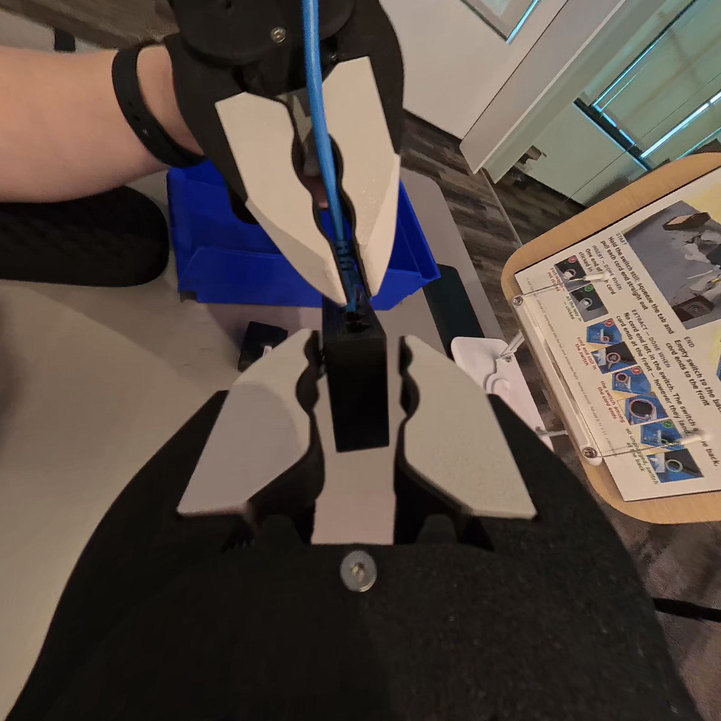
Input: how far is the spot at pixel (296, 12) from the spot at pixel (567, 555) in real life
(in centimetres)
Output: Somewhere around 19.3 centimetres.
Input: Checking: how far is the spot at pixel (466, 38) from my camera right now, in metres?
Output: Roughly 2.331 metres.
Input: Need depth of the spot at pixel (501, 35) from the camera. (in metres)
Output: 2.374 metres or so.
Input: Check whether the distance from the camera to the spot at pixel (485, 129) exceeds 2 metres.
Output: yes
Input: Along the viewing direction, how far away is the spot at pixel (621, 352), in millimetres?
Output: Roughly 328 millimetres from the viewpoint.
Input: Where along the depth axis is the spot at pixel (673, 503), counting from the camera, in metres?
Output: Roughly 0.292 metres.
